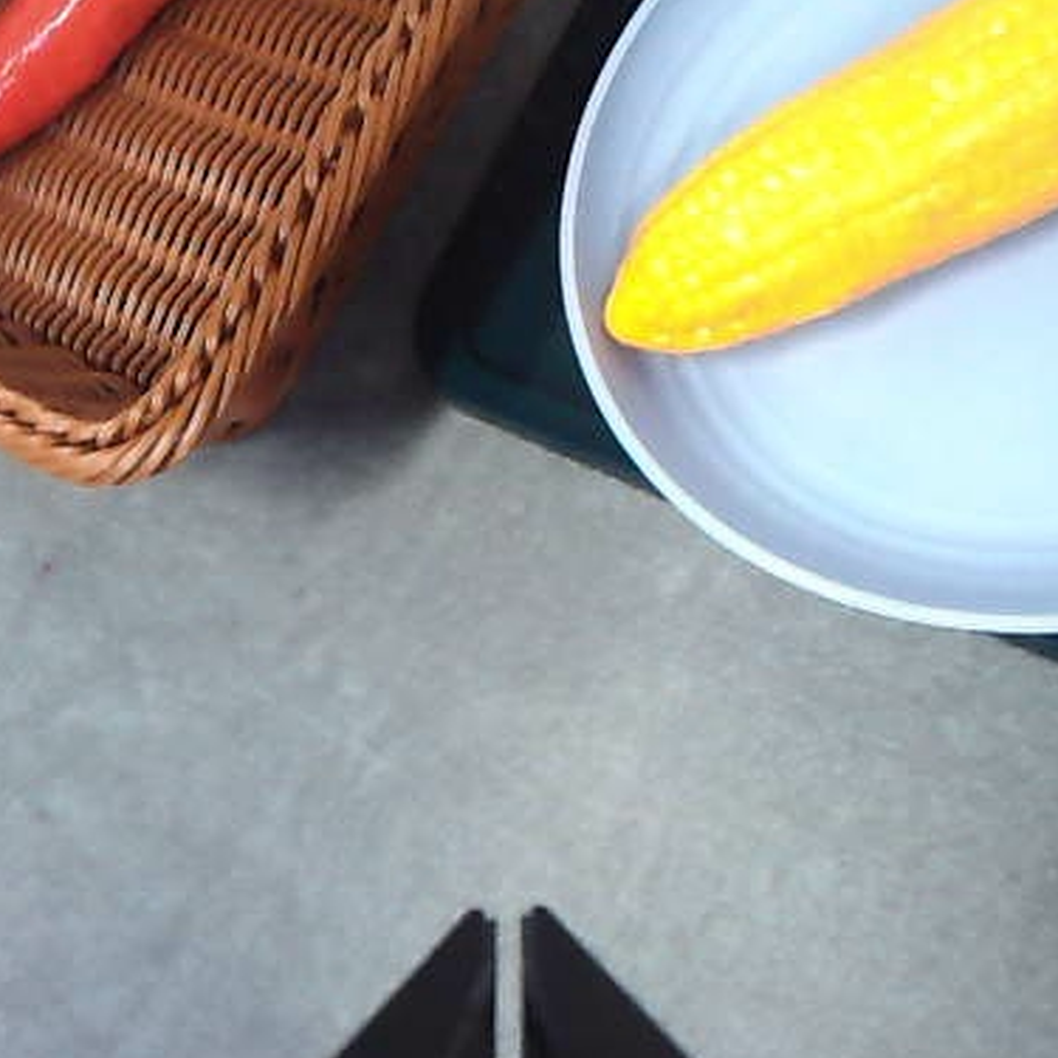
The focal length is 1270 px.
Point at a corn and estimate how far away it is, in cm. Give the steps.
Pixel: (943, 145)
Edge pixels: (888, 42), (988, 241)
Apparent size = √((988 − 888)² + (241 − 42)²) = 223 px
True size ≈ 4.3 cm
Depth = focal length × true size ÷ apparent size = 1270 × 4.3 ÷ 223 = 24.5 cm
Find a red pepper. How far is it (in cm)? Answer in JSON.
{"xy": [43, 60], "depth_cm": 34.8}
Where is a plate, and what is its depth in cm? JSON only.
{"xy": [988, 444], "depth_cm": 26.4}
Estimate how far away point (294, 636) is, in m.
0.31
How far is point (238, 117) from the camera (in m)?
0.35
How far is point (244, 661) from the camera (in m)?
0.32
